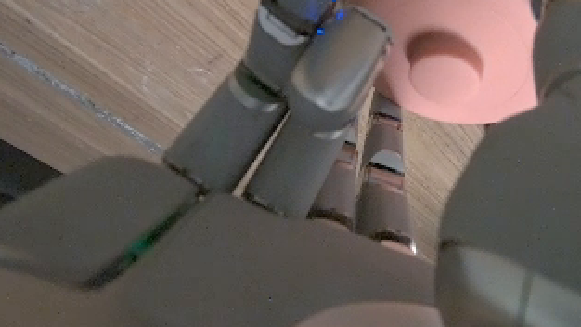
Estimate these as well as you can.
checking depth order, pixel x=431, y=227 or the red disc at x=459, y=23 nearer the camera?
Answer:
the red disc at x=459, y=23
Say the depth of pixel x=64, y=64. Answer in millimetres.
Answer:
364 millimetres
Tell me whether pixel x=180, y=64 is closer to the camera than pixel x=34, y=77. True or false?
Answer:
true
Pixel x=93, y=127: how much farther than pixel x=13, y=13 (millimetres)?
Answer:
125 millimetres
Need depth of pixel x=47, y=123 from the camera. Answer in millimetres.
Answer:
489 millimetres
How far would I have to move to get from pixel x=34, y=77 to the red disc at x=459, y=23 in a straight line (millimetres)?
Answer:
391 millimetres
